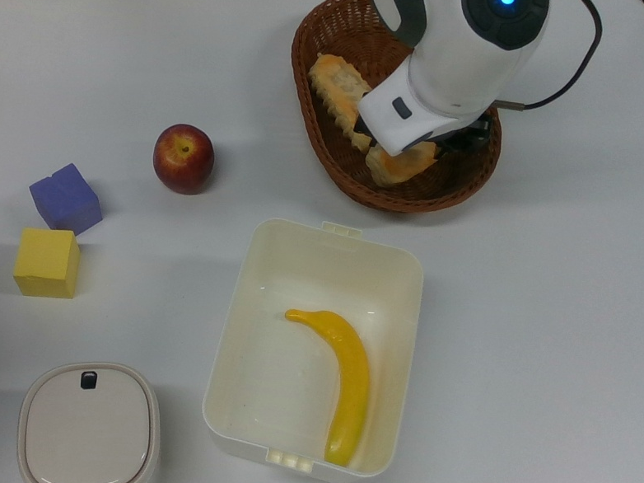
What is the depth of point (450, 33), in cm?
57.8
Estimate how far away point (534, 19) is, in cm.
55.8
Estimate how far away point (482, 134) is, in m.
0.795
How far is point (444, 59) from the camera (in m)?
0.604
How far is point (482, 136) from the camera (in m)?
0.795
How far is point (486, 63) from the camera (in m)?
0.578
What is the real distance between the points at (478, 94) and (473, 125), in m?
0.176
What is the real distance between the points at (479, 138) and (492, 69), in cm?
22.3
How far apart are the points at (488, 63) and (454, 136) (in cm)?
28.0
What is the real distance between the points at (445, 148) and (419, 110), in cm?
18.1
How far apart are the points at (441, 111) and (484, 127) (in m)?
0.142
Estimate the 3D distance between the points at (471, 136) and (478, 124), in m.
0.016
